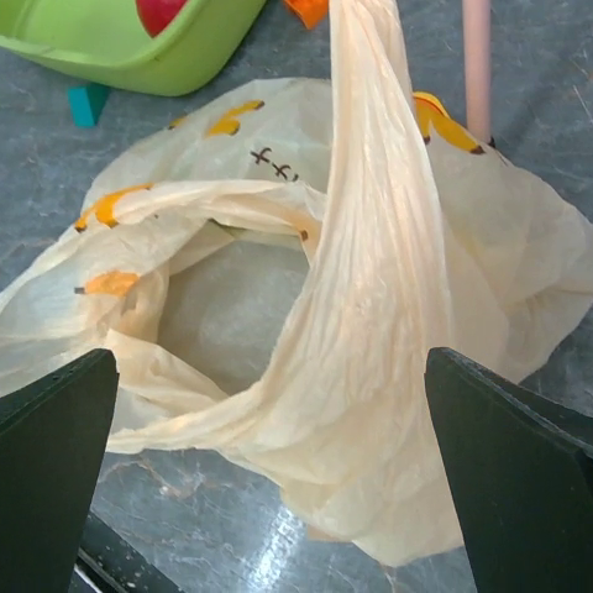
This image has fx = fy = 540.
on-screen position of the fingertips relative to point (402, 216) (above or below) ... below
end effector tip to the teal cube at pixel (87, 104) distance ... 0.435 meters
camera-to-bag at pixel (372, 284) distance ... 0.173 meters
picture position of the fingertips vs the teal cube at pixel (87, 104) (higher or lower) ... lower
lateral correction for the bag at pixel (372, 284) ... 0.033 meters to the right
